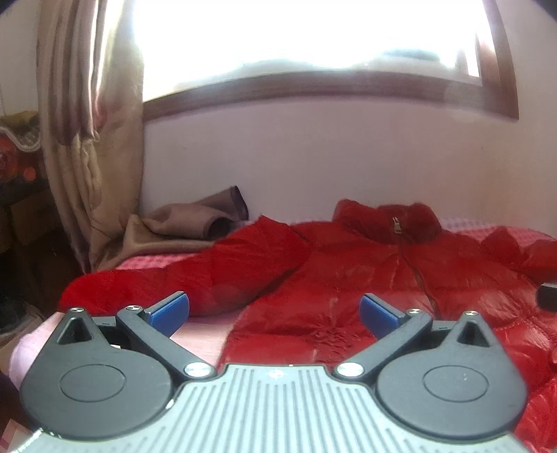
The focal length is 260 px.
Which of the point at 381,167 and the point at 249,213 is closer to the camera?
the point at 381,167

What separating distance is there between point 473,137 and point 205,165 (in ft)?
2.433

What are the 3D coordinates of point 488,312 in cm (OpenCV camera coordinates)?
(25.4, 9.1, 22.0)

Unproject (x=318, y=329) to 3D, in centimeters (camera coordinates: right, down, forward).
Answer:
(4.6, 9.9, 26.0)

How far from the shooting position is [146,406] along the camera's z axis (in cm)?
4.6

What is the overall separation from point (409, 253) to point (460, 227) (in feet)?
0.917

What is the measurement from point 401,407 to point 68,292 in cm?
46.6

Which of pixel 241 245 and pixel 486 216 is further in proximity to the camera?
pixel 486 216

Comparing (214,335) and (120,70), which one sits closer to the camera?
(214,335)

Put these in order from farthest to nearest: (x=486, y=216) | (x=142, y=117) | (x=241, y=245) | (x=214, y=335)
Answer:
1. (x=142, y=117)
2. (x=486, y=216)
3. (x=241, y=245)
4. (x=214, y=335)

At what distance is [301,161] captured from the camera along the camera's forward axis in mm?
631

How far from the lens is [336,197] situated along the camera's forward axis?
2.099 feet

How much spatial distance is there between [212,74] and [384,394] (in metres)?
0.807

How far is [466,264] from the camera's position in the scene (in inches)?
13.84

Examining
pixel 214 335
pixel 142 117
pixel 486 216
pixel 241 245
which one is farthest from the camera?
pixel 142 117

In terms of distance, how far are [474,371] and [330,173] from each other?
2.007 feet

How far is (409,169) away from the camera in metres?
0.575

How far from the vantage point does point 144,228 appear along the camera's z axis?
64.1cm

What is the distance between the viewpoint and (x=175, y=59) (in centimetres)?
67.7

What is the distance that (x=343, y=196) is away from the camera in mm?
636

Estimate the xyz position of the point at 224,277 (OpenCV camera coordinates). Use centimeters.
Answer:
(-6.8, 5.8, 35.1)

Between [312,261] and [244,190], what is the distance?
36.6 centimetres

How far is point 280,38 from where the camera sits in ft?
1.987
